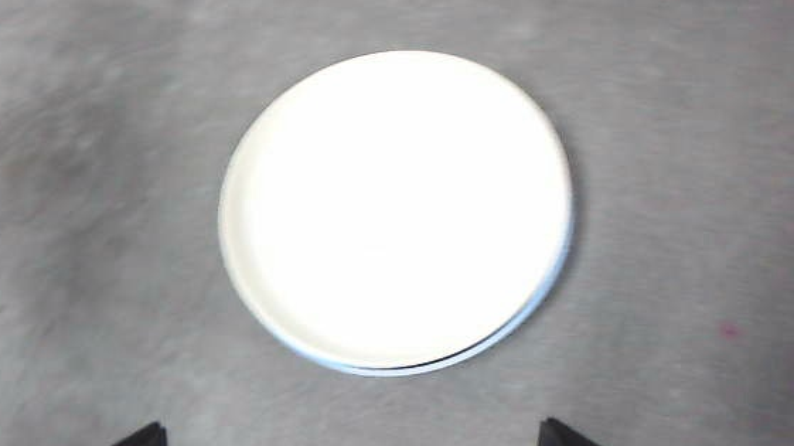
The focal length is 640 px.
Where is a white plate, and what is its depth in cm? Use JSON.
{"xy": [395, 206], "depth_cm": 40.7}
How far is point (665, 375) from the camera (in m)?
0.34
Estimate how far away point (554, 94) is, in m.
0.42
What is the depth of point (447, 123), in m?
0.42
